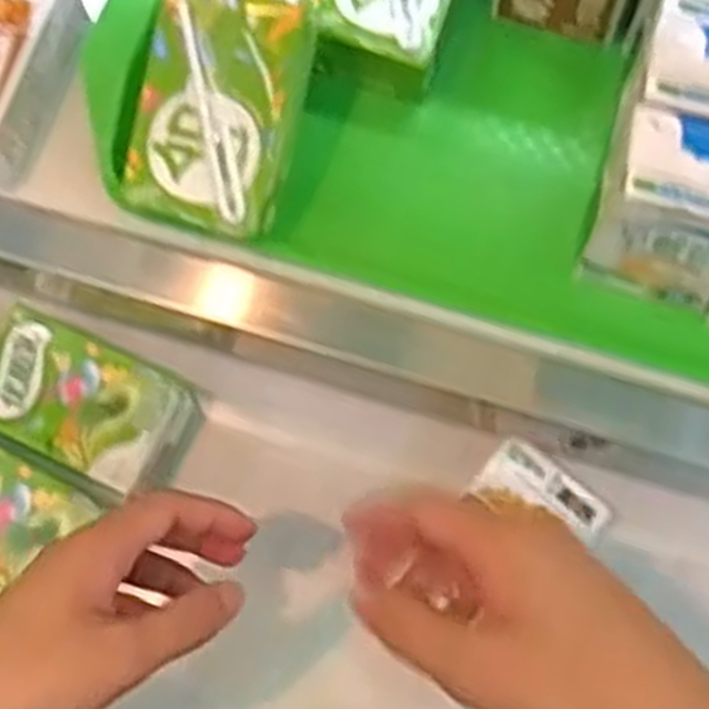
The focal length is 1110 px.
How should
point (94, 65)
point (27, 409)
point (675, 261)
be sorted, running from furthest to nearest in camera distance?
1. point (27, 409)
2. point (94, 65)
3. point (675, 261)

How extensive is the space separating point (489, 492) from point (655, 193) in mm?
206

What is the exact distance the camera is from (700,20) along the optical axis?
0.441m

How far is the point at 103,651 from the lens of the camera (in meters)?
0.419

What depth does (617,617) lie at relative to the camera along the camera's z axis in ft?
1.277

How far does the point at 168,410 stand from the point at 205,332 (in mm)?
51

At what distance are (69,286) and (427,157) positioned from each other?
8.41 inches

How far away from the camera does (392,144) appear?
56.0 centimetres

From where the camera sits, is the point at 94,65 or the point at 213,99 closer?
the point at 213,99

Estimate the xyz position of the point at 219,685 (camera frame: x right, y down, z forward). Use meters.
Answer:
(-0.068, 0.167, 0.595)

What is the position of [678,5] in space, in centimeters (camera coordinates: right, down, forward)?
(13.5, -14.5, 44.4)

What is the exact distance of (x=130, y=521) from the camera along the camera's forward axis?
45.8 cm

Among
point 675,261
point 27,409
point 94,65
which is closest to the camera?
point 675,261

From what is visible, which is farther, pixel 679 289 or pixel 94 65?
pixel 94 65

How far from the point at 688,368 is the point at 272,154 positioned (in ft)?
0.737

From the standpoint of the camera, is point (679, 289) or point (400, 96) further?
point (400, 96)

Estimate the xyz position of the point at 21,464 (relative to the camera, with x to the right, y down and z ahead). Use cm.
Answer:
(-17.2, 5.5, 59.4)

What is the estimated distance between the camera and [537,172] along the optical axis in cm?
55.1

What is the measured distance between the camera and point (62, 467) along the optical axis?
0.590m

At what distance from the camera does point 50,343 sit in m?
0.611

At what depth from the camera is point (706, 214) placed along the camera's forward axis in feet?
1.384

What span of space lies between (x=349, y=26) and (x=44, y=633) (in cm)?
29.7

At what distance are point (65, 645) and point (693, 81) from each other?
1.053 ft
